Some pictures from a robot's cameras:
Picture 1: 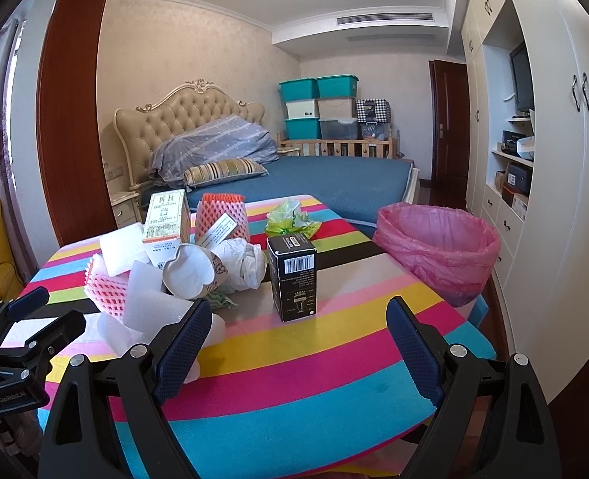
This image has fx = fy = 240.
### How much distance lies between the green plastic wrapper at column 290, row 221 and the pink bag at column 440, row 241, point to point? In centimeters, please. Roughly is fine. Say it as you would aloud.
thirty-four centimetres

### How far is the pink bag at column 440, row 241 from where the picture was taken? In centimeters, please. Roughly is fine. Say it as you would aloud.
forty-seven centimetres

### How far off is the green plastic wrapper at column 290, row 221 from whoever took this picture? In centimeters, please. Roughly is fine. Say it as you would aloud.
thirty-seven centimetres

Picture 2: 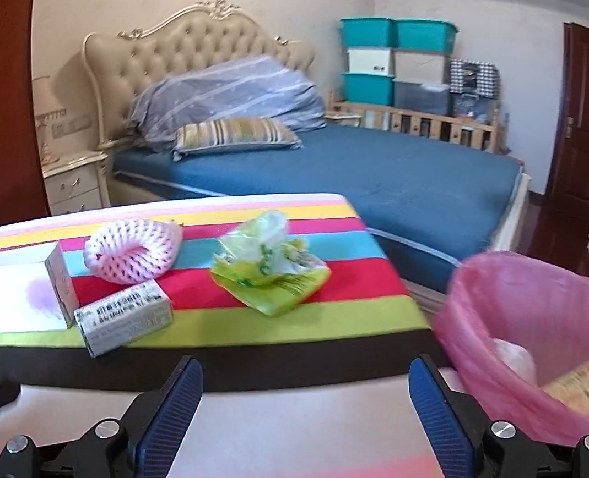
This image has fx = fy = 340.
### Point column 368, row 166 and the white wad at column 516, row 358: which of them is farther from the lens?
point column 368, row 166

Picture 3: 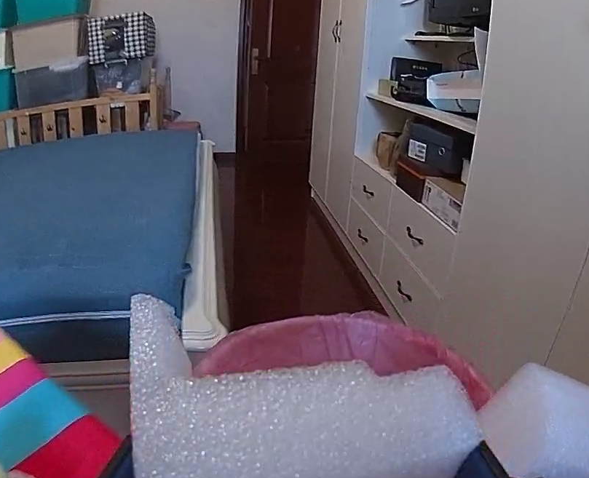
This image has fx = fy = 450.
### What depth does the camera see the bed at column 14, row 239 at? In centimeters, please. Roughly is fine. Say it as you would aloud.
ninety centimetres

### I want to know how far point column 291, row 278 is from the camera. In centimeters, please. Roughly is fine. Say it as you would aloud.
two hundred ten centimetres

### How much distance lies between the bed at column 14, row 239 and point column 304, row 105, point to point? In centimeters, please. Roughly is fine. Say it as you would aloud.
three hundred twelve centimetres

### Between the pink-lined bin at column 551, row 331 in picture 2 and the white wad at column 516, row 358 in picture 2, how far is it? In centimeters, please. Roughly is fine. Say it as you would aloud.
fourteen centimetres

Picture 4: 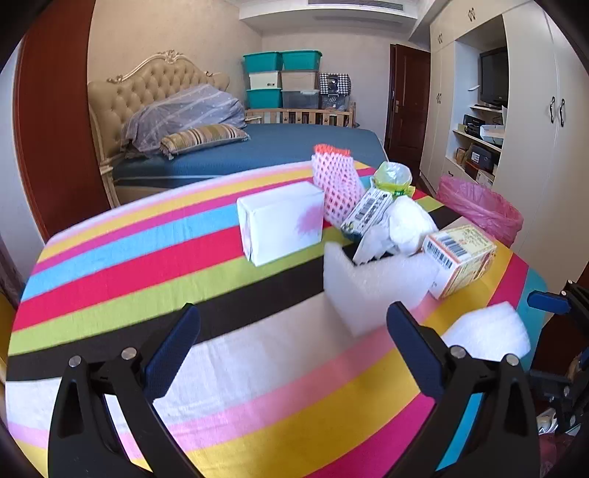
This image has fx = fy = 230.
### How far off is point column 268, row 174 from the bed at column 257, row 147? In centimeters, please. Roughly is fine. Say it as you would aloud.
eighty-seven centimetres

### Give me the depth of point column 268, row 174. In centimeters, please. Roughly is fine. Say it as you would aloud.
forty-six centimetres

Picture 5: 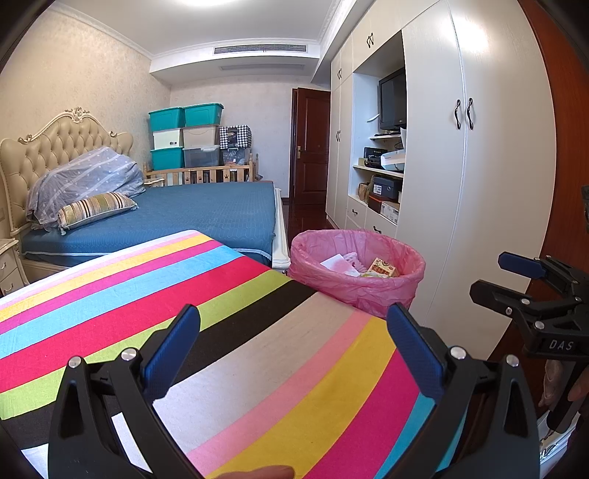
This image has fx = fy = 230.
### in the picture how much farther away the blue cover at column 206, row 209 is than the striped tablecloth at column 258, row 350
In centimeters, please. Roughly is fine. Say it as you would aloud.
ninety-six centimetres

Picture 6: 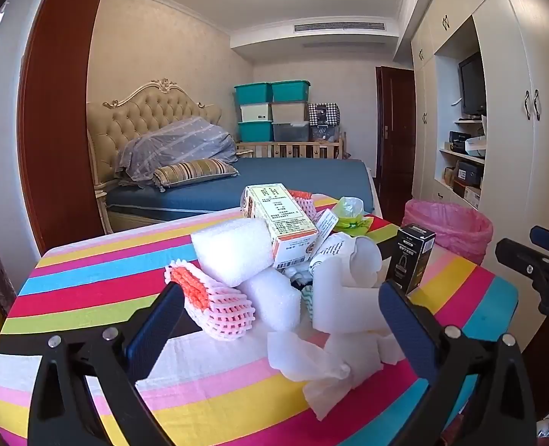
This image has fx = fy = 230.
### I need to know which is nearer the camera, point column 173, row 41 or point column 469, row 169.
point column 469, row 169

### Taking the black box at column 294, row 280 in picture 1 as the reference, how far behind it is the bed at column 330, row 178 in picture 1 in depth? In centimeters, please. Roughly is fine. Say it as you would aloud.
one hundred twenty centimetres

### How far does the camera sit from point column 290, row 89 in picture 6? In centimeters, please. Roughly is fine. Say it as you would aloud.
three hundred ten centimetres

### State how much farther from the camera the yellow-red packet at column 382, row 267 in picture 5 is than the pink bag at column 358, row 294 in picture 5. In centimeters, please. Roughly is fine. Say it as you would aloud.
thirteen centimetres

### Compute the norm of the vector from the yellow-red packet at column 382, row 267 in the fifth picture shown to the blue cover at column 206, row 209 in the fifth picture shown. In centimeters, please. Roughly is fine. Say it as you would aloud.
one hundred two centimetres

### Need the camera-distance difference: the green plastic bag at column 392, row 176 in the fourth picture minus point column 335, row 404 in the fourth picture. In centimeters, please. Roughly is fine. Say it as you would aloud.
twenty centimetres

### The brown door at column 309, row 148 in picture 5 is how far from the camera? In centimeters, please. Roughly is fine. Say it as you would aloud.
three hundred sixty-two centimetres

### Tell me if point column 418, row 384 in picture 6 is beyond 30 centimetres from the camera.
nope

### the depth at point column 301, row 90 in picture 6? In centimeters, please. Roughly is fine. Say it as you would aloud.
three hundred four centimetres

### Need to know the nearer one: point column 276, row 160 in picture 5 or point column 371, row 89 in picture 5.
point column 371, row 89 in picture 5

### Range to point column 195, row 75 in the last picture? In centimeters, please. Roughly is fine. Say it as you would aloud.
two hundred forty-nine centimetres

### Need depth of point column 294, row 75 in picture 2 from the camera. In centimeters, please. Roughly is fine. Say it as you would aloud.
two hundred twelve centimetres

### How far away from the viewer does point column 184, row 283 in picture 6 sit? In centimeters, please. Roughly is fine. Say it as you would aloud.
twenty centimetres

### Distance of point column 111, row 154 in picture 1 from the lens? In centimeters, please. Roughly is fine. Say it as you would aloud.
one hundred fifty-one centimetres

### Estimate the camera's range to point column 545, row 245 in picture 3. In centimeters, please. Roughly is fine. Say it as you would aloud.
eighty-one centimetres

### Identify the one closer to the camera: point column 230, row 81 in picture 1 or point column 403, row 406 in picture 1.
point column 403, row 406 in picture 1

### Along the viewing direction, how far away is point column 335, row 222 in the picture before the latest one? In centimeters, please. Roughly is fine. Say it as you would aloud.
two hundred sixty-one centimetres

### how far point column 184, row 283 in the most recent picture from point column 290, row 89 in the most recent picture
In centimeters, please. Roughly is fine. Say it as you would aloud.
three hundred fifty-six centimetres

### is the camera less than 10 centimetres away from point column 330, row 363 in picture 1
nope

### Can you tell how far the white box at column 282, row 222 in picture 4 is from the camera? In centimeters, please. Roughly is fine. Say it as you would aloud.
twenty-three centimetres

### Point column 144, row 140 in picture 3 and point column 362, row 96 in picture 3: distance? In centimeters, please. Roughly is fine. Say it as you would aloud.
ninety-nine centimetres

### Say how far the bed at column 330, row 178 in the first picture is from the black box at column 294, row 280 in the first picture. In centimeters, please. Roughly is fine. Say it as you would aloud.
one hundred twenty-nine centimetres

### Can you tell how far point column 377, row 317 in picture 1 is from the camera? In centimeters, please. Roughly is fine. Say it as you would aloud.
twenty-four centimetres

